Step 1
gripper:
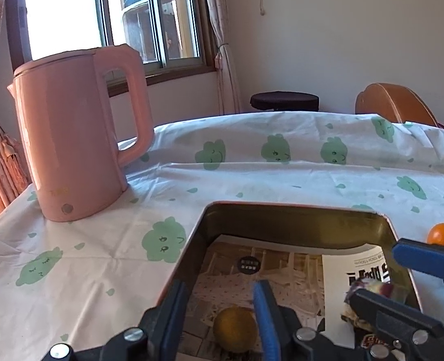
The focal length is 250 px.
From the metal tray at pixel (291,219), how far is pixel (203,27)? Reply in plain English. Straight-line distance, the metal tray at pixel (291,219) to pixel (203,27): 2.305 meters.
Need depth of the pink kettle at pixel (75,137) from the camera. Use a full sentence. From the look of it, the pink kettle at pixel (75,137) is 0.263 meters from the camera.
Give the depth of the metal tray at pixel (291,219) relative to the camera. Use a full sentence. Along the camera's viewing axis, the metal tray at pixel (291,219) is 0.192 meters out.
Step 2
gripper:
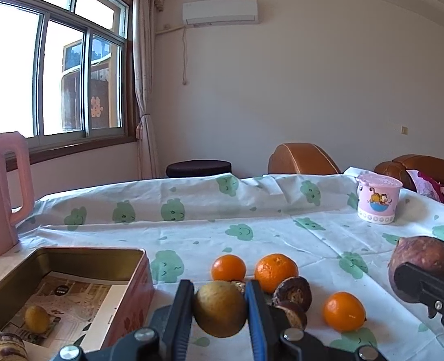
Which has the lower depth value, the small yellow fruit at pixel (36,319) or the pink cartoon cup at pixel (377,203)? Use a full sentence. Between the small yellow fruit at pixel (36,319) and the pink cartoon cup at pixel (377,203), the one more in the foreground is the small yellow fruit.
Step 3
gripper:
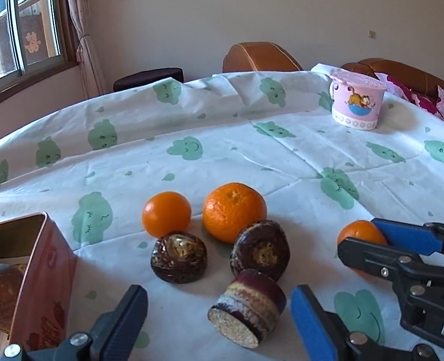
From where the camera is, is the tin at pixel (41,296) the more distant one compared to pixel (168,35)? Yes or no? No
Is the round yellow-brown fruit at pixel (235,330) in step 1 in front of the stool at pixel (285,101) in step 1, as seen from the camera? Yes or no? Yes
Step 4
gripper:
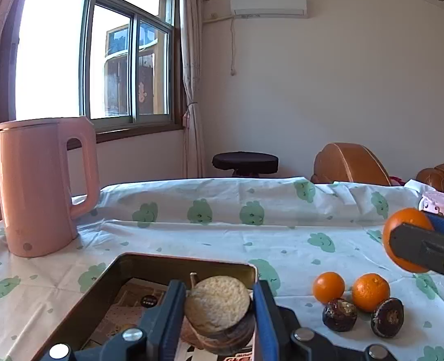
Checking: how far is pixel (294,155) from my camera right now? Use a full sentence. The camera is separated from pixel (294,155) by 2.482 meters.
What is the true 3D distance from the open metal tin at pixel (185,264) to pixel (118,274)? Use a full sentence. A string stretched from the open metal tin at pixel (185,264) to pixel (118,274) would measure 0.076 meters.
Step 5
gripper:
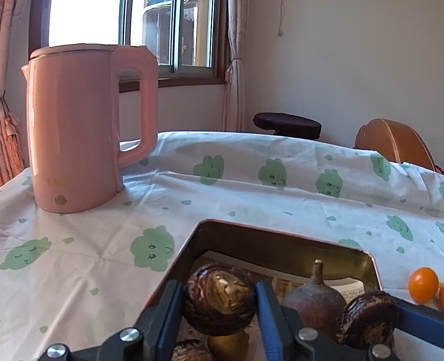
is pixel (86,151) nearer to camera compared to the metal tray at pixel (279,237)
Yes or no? No
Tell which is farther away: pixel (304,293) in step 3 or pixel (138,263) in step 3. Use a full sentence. Looking at pixel (304,293) in step 3 and pixel (138,263) in step 3, the one further back is pixel (138,263) in step 3.
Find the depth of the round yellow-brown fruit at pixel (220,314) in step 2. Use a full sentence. The estimated depth of the round yellow-brown fruit at pixel (220,314) in step 2 from the camera is 0.093 meters.
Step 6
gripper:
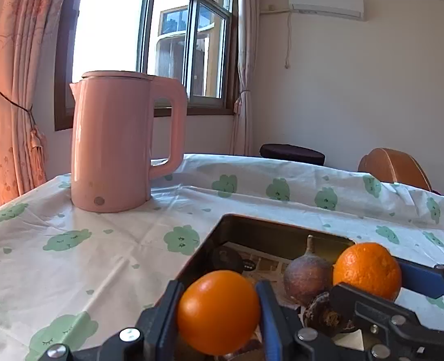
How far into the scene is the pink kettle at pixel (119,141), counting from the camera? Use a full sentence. The pink kettle at pixel (119,141) lies at roughly 0.343 meters from the camera.
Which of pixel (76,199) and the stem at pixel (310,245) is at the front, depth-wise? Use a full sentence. The nearer to the camera, of pixel (76,199) and the stem at pixel (310,245), is the stem at pixel (310,245).
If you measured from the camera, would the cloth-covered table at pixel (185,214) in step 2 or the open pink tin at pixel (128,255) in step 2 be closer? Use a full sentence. The cloth-covered table at pixel (185,214) in step 2 and the open pink tin at pixel (128,255) in step 2 differ in depth, and the closer of them is the open pink tin.
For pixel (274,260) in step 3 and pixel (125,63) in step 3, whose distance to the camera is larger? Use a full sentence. Between pixel (274,260) in step 3 and pixel (125,63) in step 3, the object deeper in the scene is pixel (125,63) in step 3.
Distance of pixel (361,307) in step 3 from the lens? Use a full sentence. Along the camera's viewing axis, pixel (361,307) in step 3 is 0.126 meters out.
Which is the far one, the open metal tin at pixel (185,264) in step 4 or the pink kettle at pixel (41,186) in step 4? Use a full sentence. Of the open metal tin at pixel (185,264) in step 4 and the pink kettle at pixel (41,186) in step 4, the one with the larger depth is the pink kettle.
